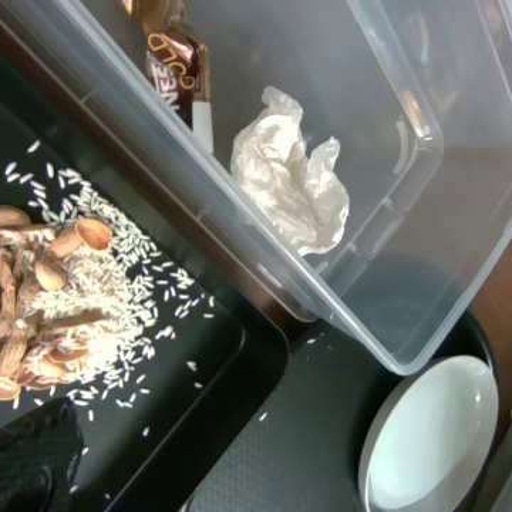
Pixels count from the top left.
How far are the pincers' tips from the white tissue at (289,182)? The gap is 173mm.
